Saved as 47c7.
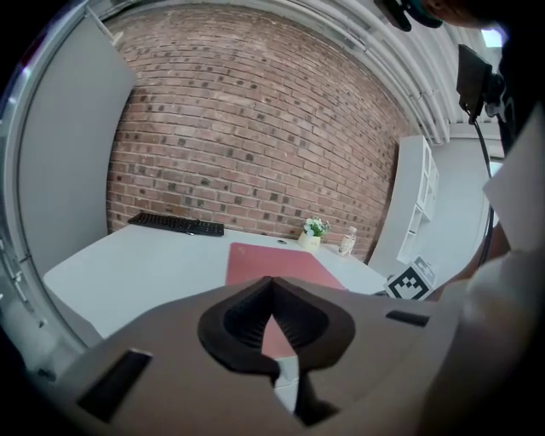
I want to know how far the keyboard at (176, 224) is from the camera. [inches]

19.5 in.

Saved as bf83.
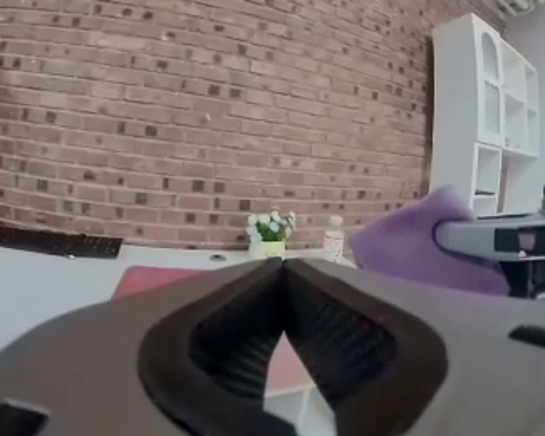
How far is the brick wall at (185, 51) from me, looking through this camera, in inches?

28.8 in.

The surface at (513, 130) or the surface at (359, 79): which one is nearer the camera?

The surface at (359, 79).

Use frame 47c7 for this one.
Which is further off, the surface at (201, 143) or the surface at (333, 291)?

The surface at (201, 143).

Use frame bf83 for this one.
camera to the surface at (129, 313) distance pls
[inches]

2.9 in.

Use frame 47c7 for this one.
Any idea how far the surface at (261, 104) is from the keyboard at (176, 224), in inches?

29.5 in.

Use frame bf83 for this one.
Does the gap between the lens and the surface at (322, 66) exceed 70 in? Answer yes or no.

No.

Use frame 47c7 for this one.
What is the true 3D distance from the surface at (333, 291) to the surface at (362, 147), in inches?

45.7 in.

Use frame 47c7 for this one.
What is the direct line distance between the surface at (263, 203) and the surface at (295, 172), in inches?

10.3 in.

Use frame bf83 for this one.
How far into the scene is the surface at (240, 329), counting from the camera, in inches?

3.6 in.

